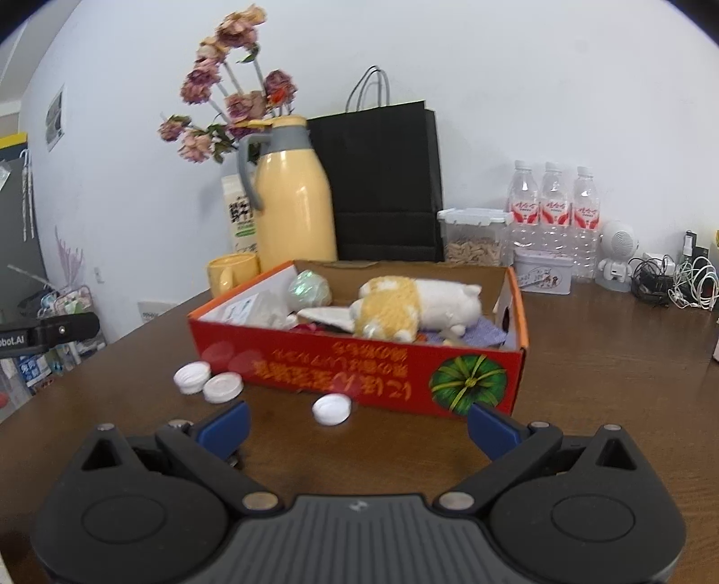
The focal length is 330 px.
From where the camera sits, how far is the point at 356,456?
0.234m

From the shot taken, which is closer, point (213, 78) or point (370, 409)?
point (370, 409)

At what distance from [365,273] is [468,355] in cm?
27.6

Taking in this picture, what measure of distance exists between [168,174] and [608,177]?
120.5 centimetres

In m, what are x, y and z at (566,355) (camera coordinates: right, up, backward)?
(0.234, -0.035, -0.327)

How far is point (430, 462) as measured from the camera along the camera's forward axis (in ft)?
0.728

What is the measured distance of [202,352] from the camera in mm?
340

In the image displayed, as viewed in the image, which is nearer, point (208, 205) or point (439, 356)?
point (439, 356)

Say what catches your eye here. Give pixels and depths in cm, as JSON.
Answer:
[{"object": "food container", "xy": [472, 238], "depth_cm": 52.2}, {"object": "greenish ball", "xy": [310, 288], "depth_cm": 45.3}, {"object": "tin", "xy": [542, 272], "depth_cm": 49.3}, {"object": "red cardboard box", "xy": [360, 373], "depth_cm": 27.0}, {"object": "yellow-and-white plush toy", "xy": [405, 306], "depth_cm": 28.8}]

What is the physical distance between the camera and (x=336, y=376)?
0.281 m

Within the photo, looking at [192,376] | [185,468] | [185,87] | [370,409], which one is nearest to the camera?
[185,468]

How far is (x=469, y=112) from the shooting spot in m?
0.539

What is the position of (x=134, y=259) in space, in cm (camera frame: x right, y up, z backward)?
(-92.2, 26.7, -111.9)

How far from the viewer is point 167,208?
3.074 feet

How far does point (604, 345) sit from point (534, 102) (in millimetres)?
479

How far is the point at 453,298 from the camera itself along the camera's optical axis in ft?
1.017

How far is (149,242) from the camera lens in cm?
103.8

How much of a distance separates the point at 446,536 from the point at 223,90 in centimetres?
100.8
